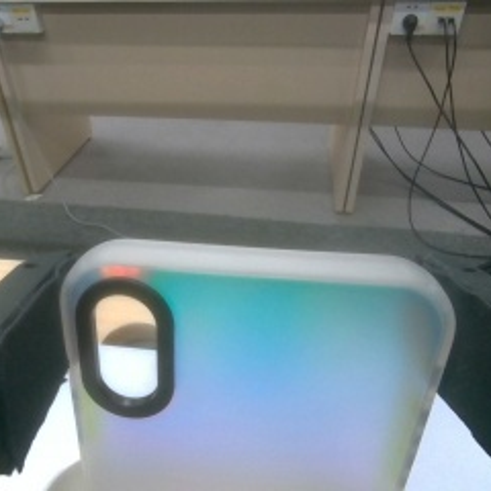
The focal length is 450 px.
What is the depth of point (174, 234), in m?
1.503
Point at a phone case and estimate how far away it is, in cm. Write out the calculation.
Pixel: (307, 334)
Endpoints: (70, 365), (442, 365)
Span in pixels = 442 - 70 = 372 px
Real span ≈ 6.2 cm
Depth = focal length · real span / span in pixels = 450 · 6.2 / 372 = 7.5 cm
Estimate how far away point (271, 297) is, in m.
0.068
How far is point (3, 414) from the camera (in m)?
0.068
